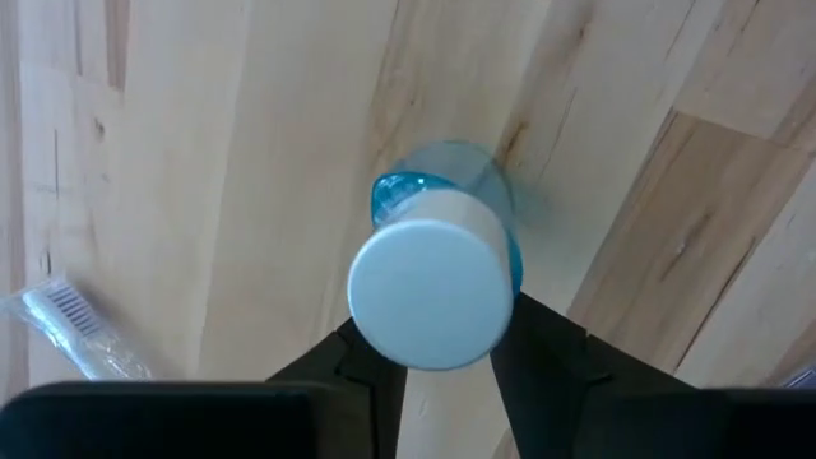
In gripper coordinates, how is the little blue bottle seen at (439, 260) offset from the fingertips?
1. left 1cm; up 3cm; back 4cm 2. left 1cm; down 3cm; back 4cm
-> 1
